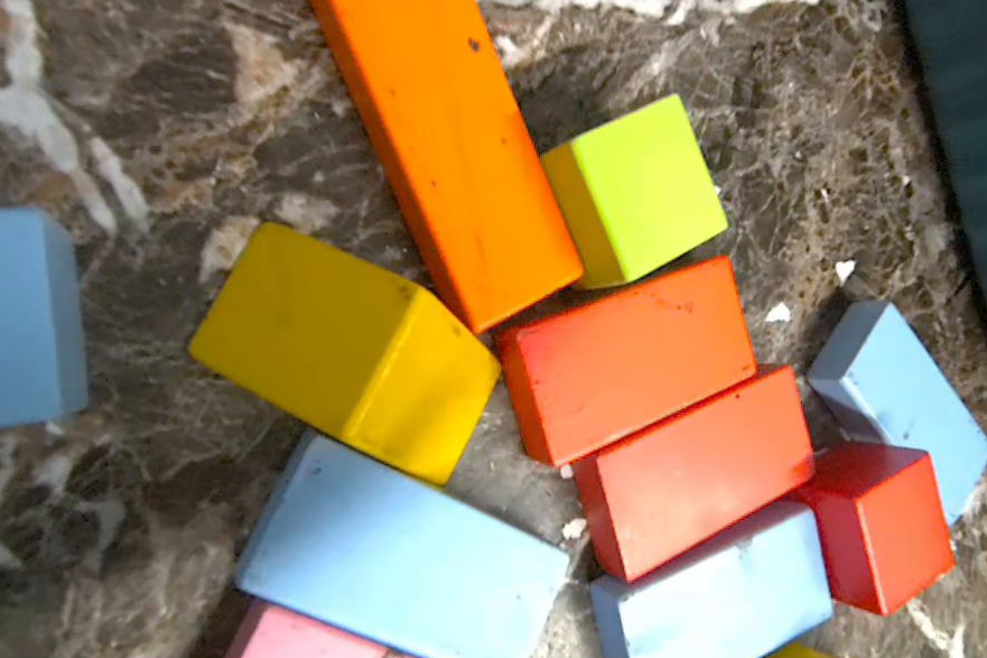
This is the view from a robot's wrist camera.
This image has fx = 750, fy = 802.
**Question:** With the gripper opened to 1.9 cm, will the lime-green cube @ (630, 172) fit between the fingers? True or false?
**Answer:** false

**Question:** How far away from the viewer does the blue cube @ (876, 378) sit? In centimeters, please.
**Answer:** 20.7 cm

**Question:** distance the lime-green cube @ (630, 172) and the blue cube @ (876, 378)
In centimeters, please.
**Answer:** 9.6 cm

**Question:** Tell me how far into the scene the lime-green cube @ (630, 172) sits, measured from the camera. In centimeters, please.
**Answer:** 15.6 cm

